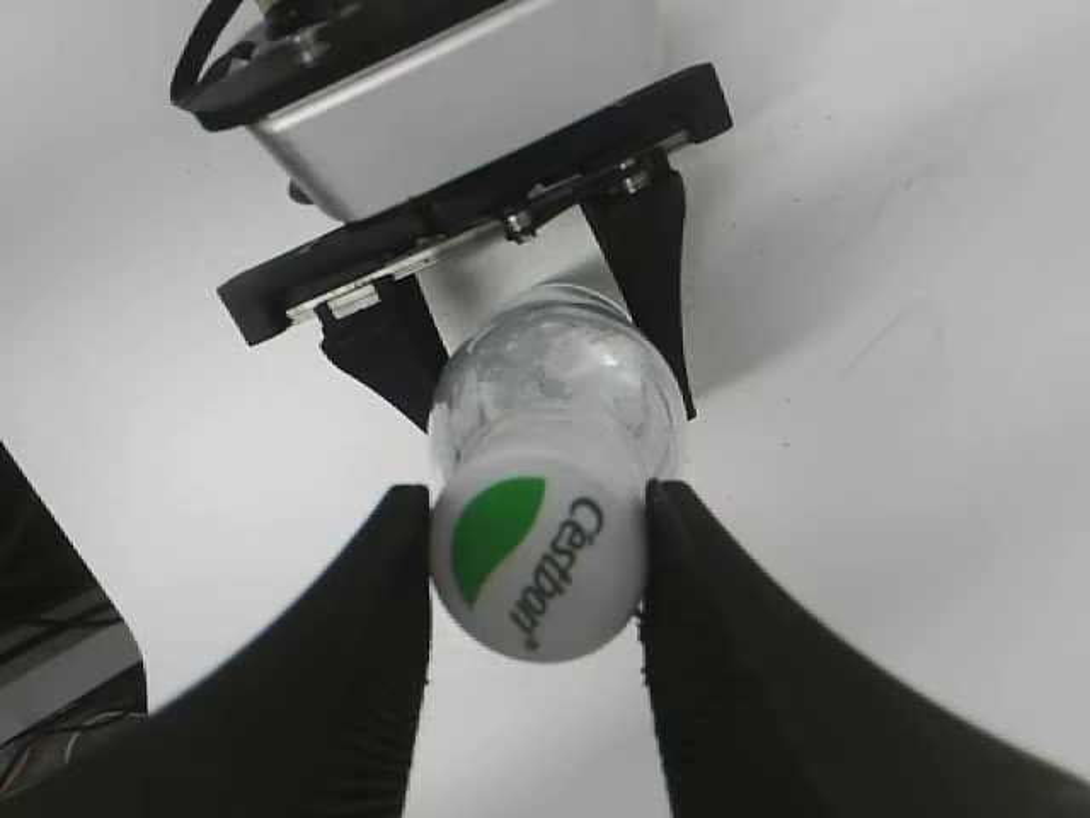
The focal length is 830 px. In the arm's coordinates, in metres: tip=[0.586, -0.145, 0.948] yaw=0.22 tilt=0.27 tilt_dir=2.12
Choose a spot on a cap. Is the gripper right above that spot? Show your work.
Cap: pixel (537, 564)
Going straight down, the gripper lands at: (541, 552)
Gap right in the picture: about 0.001 m
Gap up in the picture: about 0.004 m
Picture right, in the arm's axes = (cos(yaw), sin(yaw)) = (cos(0.22), sin(0.22)) = (0.976, 0.218)
Picture up, in the arm's axes = (-sin(yaw), cos(yaw)) = (-0.218, 0.976)
Move = gap right * picture right + gap up * picture up = 0.001 * (0.976, 0.218) + 0.004 * (-0.218, 0.976) = (0.000, 0.004) m
Goal = tip + move = (0.586, -0.145) + (0.000, 0.004) = (0.586, -0.141) m
Distance to move = sqrt(0.000^2 + 0.004^2) = 0.004 m
Lined up (within 0.02 m)? 0.004 < 0.02, so yes
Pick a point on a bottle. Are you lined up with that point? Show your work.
Bottle: pixel (554, 384)
Going straight down, the gripper lands at: (541, 552)
Gap right in the picture: about 0.000 m
Gap up in the picture: about 0.018 m
Picture right, in the arm's axes = (cos(yaw), sin(yaw)) = (cos(0.22), sin(0.22)) = (0.976, 0.218)
Picture up, in the arm's axes = (-sin(yaw), cos(yaw)) = (-0.218, 0.976)
Move = gap right * picture right + gap up * picture up = 0.000 * (0.976, 0.218) + 0.018 * (-0.218, 0.976) = (-0.004, 0.018) m
Goal = tip + move = (0.586, -0.145) + (-0.004, 0.018) = (0.582, -0.127) m
Distance to move = sqrt((-0.004)^2 + 0.018^2) = 0.018 m
Lined up (within 0.02 m)? 0.018 < 0.02, so yes
